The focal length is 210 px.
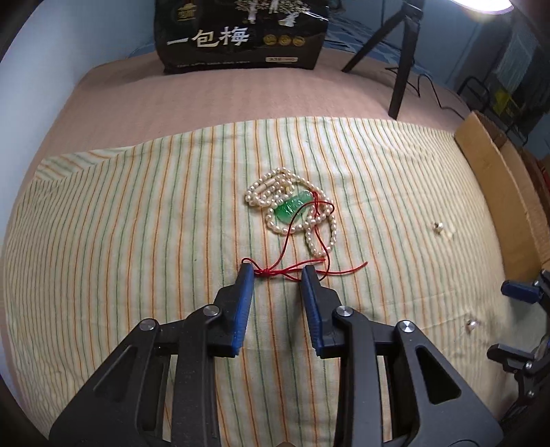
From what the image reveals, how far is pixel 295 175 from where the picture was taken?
0.510 feet

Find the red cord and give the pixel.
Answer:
(285, 272)

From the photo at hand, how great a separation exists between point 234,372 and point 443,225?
20.7cm

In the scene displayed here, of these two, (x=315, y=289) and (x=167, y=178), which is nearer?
(x=315, y=289)

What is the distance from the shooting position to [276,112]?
0.20 meters

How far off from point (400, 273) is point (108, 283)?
0.21 meters

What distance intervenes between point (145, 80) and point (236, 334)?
13.28 inches

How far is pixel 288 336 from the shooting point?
4.27 inches

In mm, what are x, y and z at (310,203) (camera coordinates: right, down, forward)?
(25, -9, 149)

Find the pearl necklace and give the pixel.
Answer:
(270, 217)

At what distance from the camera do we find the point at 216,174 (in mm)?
152

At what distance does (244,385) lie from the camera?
0.09 metres

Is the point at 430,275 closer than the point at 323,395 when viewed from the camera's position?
No

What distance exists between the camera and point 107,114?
7.17 inches

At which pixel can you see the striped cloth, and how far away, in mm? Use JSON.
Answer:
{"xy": [138, 224], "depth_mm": 126}

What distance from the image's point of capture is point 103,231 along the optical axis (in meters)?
0.12

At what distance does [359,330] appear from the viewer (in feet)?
0.21

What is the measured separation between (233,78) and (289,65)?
0.09 meters

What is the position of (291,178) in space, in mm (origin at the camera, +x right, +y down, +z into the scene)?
(12, -29, 157)

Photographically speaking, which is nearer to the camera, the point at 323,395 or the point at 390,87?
the point at 323,395
